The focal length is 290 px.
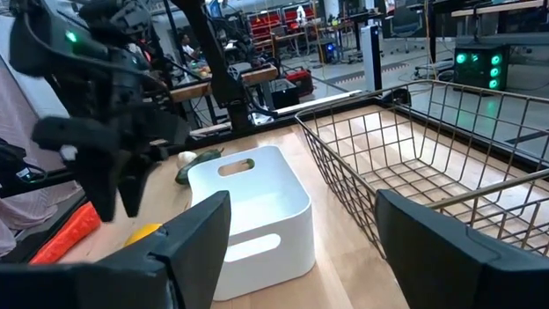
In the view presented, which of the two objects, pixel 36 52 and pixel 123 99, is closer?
pixel 36 52

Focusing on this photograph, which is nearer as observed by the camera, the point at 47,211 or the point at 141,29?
the point at 141,29

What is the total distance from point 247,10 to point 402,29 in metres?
2.309

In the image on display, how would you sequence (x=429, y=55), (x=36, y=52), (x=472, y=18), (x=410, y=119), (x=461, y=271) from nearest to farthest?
(x=461, y=271)
(x=36, y=52)
(x=410, y=119)
(x=472, y=18)
(x=429, y=55)

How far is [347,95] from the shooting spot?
87.2cm

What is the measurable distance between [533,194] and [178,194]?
21.13 inches

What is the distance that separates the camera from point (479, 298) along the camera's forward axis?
60 millimetres

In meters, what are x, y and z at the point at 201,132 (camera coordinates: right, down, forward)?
(-0.218, -0.066, 0.859)

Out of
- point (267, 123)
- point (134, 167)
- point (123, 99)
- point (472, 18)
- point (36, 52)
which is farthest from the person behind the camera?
point (472, 18)

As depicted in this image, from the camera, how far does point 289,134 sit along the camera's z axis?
2.357 feet

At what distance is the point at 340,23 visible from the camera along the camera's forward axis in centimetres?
442.6

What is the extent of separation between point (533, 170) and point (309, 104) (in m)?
0.591

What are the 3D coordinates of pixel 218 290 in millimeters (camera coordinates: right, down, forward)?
(-55, 135, 282)

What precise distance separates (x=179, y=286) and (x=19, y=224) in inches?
141.23

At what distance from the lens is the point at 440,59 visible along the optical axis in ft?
13.389

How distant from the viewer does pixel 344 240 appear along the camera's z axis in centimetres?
33.4

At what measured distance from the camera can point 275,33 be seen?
4.209 meters

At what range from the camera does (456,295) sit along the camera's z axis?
0.217ft

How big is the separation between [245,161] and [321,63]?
14.092ft

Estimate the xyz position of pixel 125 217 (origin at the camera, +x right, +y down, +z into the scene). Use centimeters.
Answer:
(-26.6, 11.2, 50.8)

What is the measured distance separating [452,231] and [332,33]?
4.848 metres

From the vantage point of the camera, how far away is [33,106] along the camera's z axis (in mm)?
2816

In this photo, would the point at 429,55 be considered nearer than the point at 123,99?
No
